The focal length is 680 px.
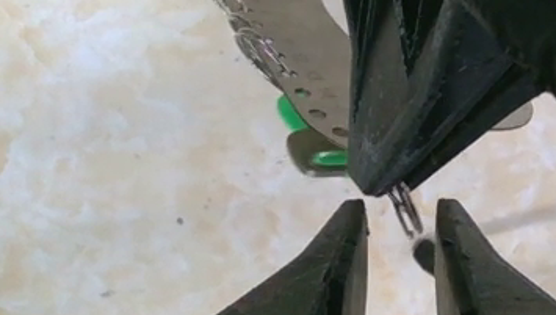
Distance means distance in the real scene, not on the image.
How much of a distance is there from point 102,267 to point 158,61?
12.8 cm

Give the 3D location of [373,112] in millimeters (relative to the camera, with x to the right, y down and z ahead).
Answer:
(18, -8, 125)

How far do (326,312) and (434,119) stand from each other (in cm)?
3.6

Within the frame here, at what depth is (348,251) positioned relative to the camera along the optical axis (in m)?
0.11

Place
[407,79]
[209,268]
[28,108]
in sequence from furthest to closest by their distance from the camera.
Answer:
[209,268]
[28,108]
[407,79]

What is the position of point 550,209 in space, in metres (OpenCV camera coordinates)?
(0.196, 0.038, 0.465)

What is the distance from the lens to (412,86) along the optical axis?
0.350 feet

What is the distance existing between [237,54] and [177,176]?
0.251ft

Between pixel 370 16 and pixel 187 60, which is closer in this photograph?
pixel 370 16

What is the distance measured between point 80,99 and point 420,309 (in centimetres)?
28.1

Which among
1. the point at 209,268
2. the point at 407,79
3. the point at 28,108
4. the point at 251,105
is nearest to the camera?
the point at 407,79

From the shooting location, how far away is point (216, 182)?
1.268 feet

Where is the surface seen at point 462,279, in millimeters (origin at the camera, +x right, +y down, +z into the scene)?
(26, 18, 95)

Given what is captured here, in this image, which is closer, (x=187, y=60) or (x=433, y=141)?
(x=433, y=141)

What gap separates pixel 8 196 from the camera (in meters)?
0.36

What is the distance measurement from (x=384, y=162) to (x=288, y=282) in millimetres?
34

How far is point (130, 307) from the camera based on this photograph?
42.3cm

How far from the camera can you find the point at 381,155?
4.78 inches

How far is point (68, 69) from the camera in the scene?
33.1 cm

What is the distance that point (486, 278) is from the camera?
9.4 cm

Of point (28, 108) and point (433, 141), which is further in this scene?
point (28, 108)

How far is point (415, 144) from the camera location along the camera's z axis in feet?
0.37

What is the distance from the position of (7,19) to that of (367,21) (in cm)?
22.9
